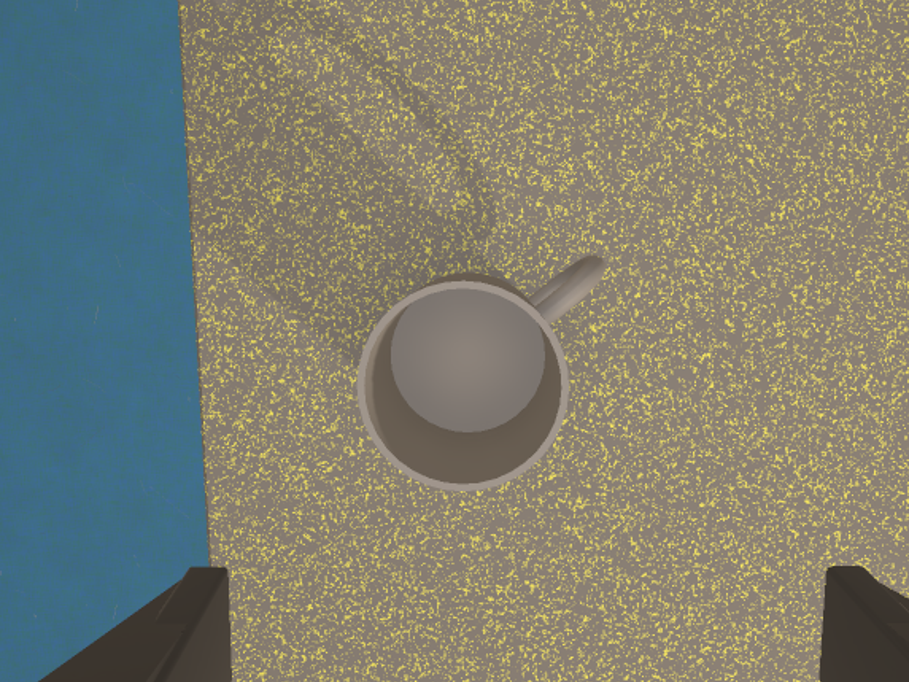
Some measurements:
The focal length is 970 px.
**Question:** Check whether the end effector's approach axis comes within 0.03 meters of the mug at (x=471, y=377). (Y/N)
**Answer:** N

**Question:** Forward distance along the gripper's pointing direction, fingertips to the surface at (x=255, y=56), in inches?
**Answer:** 15.0

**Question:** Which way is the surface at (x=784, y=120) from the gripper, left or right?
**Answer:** right

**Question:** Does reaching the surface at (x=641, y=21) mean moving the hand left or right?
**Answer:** right

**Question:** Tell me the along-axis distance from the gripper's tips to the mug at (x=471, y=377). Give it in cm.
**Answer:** 36.0

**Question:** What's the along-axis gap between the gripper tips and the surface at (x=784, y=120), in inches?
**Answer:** 14.6

